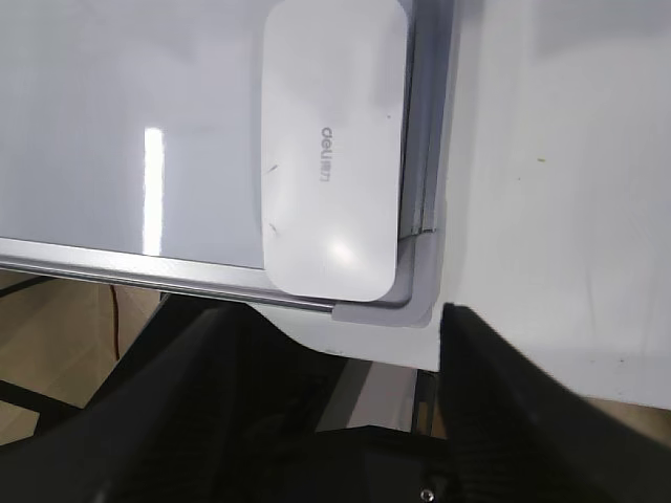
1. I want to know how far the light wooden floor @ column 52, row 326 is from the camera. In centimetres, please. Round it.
125 centimetres
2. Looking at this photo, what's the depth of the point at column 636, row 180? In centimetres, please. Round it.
23 centimetres
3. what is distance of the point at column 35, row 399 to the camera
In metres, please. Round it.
0.53 metres
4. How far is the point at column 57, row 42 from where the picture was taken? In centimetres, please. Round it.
28 centimetres
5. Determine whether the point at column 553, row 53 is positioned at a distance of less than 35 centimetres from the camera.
yep
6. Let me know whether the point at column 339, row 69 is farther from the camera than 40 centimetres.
nope
